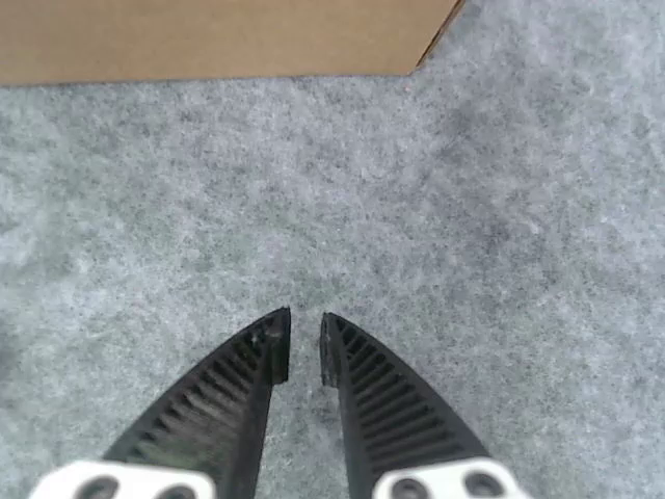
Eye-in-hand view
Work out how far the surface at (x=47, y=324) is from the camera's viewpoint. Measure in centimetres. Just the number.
16.5
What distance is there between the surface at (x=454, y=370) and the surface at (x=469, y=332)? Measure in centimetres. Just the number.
1.6
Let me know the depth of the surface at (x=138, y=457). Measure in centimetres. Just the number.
8.2
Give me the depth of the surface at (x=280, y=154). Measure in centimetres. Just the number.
18.2
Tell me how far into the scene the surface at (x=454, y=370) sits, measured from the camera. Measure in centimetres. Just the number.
17.9
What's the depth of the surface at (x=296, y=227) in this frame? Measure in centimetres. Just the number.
18.0
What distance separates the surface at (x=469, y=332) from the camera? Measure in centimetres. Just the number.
18.1
